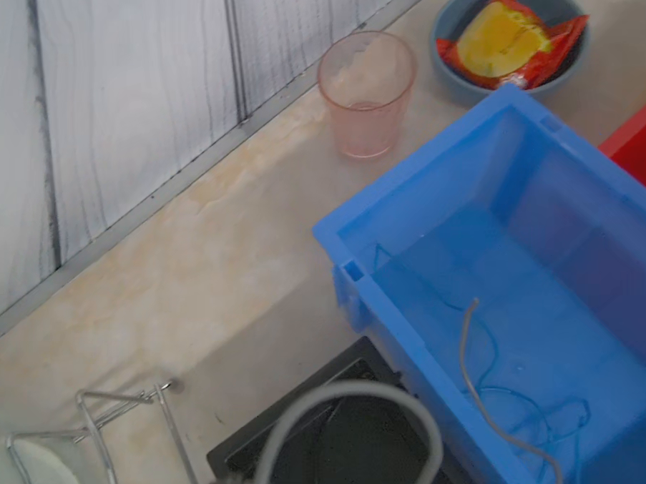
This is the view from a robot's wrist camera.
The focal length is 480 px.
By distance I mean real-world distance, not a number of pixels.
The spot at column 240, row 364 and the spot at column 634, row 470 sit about two hundred fifty-four millimetres from each other.
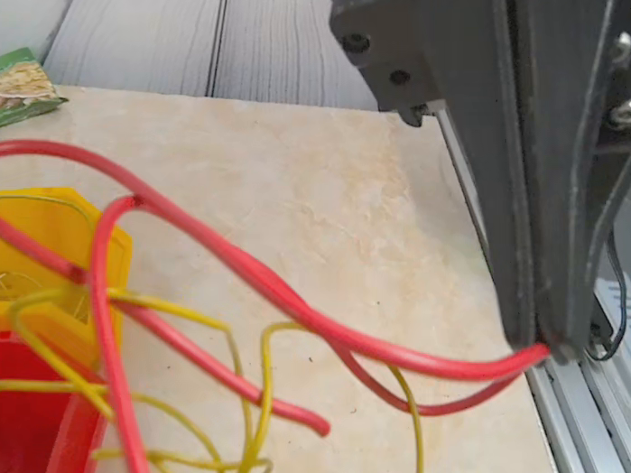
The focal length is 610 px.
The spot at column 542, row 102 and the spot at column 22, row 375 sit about three hundred forty-two millimetres from each other.
